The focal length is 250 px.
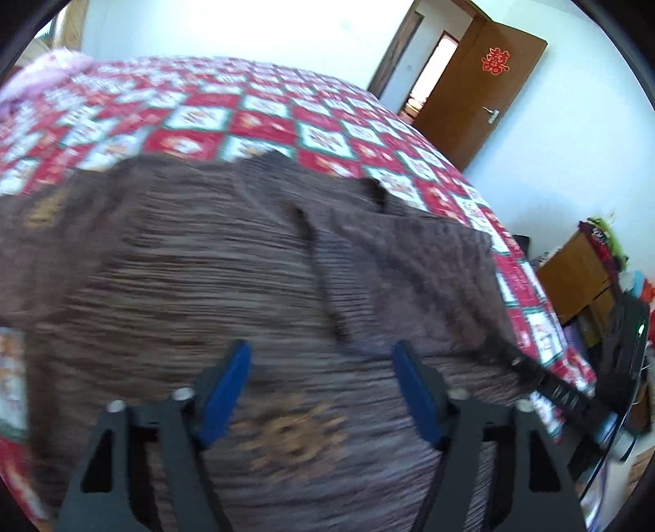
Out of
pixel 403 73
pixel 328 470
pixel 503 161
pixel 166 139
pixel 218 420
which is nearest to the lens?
pixel 218 420

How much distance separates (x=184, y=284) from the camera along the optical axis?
0.133 meters

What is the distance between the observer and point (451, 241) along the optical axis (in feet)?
0.815

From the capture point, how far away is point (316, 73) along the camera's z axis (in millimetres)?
874

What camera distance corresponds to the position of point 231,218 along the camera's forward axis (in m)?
0.174

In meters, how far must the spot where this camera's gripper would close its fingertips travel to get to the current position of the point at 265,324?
0.033

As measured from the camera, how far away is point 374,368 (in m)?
0.146

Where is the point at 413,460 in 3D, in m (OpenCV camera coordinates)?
(0.058, 0.112, 0.118)

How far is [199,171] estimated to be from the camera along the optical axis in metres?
0.190

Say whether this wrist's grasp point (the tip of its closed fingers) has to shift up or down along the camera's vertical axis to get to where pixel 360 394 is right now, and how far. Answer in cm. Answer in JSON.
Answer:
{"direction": "down", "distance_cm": 3.2}

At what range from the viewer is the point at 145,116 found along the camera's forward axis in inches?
9.60

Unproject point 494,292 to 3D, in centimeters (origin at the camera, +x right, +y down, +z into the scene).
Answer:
(20.1, 1.5, 23.8)

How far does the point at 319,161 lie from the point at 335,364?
247 millimetres

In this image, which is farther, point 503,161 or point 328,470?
point 503,161

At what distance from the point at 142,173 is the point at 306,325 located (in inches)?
7.56

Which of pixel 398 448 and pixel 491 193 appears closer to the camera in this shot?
pixel 398 448

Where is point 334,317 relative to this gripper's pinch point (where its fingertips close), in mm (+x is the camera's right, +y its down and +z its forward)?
(9, -10, 28)

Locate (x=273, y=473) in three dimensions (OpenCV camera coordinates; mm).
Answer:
(-23, 95, 93)

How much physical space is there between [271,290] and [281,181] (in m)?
0.120

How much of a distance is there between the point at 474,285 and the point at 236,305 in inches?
9.07

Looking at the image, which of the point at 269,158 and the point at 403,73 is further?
the point at 403,73

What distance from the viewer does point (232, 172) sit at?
203 millimetres

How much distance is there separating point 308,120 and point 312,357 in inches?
15.71

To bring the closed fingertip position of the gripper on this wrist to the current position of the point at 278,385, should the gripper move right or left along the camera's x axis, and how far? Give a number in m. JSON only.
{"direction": "left", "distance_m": 0.021}

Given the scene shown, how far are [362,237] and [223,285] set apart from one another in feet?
0.387

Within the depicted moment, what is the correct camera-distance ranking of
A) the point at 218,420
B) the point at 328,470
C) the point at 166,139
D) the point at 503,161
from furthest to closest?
the point at 503,161 → the point at 166,139 → the point at 328,470 → the point at 218,420

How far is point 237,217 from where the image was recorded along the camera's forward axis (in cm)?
17.6
